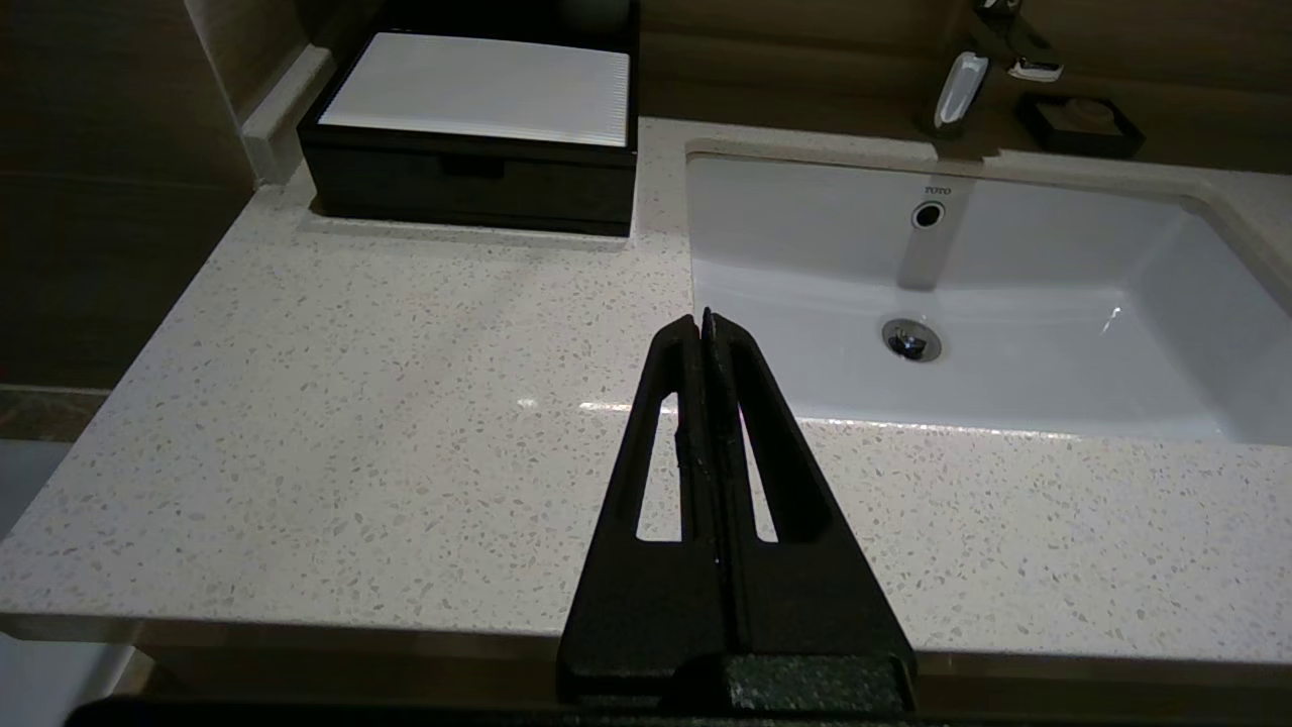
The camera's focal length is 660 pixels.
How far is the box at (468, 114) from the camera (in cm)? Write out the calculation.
Real span ≈ 21.5 cm
Endpoints: (308, 111), (638, 118)
Apparent span = √((638 − 308)² + (118 − 111)²) = 330 px
Distance from the camera = focal length × real span / apparent span = 660 × 21.5 / 330 = 43.0 cm
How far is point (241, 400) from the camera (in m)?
0.350
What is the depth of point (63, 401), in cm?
63.7
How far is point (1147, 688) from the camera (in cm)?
31.7
